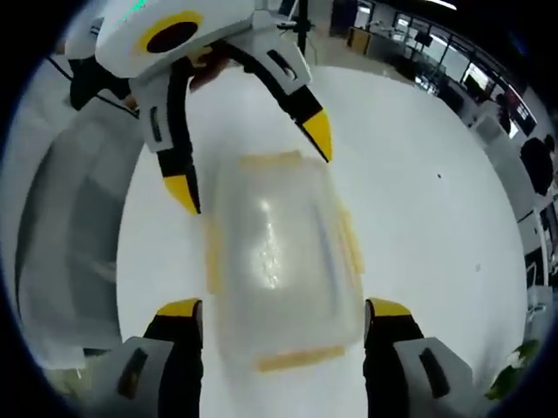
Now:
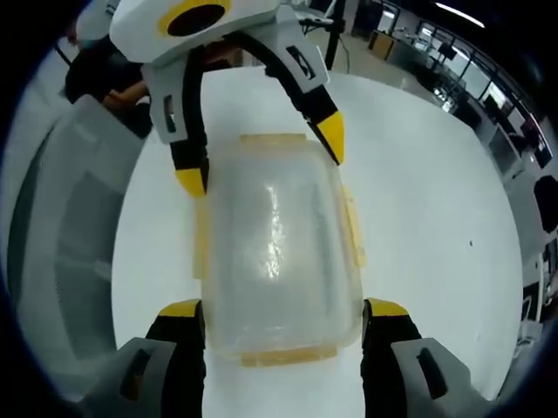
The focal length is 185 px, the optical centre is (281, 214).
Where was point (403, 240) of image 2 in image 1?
[361, 164]
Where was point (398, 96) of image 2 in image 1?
[359, 76]
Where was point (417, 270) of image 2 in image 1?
[380, 186]
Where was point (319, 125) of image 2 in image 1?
moved
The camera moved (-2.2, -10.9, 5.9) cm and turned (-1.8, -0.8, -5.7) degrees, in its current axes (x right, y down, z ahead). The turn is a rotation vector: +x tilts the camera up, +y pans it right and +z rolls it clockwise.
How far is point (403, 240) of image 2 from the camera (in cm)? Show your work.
In image 1: (361, 164)
Lens distortion: too large to triangulate
Depth by eye ≈ 20.4 cm
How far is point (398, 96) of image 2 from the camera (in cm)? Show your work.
In image 1: (359, 76)
Lens distortion: too large to triangulate
Depth by eye ≈ 37.7 cm
